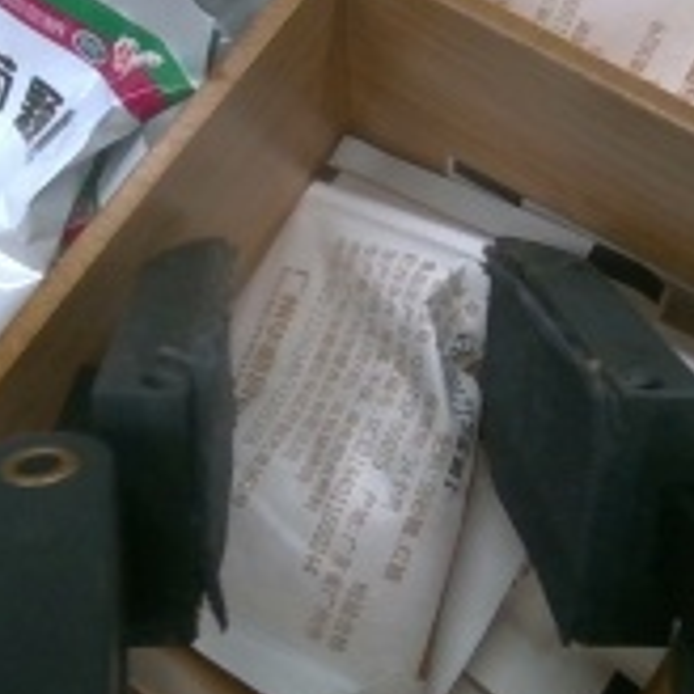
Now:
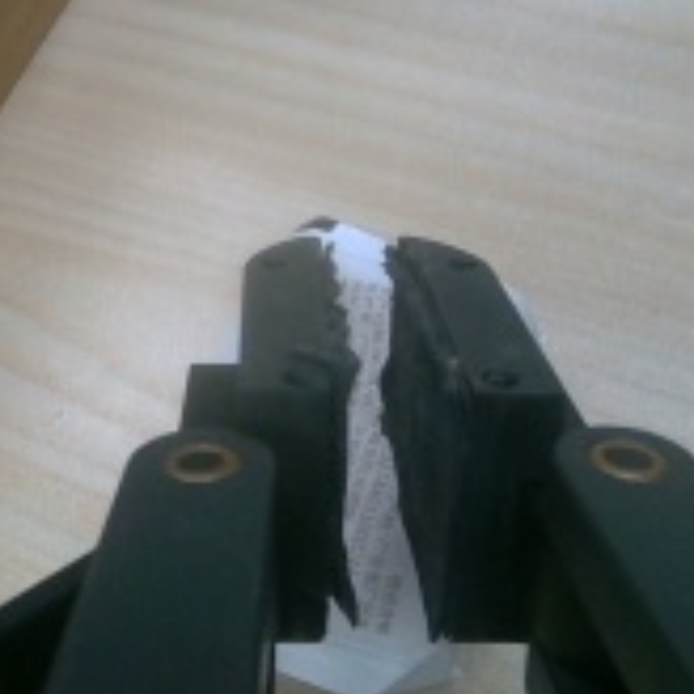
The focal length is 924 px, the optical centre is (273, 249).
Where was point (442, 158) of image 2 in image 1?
out of view
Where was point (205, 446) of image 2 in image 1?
on the gripper
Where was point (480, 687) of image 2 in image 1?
out of view
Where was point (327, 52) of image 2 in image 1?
out of view
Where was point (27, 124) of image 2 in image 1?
out of view
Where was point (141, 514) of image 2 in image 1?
on the gripper
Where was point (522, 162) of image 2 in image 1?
out of view
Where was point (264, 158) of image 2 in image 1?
out of view
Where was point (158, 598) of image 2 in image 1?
on the gripper
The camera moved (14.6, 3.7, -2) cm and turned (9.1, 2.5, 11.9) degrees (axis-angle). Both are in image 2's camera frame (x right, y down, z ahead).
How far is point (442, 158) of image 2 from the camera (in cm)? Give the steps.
Same point in image 1: out of view, so can't triangulate
Depth ≈ 15.7 cm
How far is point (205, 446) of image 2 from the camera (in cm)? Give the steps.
Same point in image 1: it moves with the camera, so can't triangulate
Depth ≈ 7.1 cm
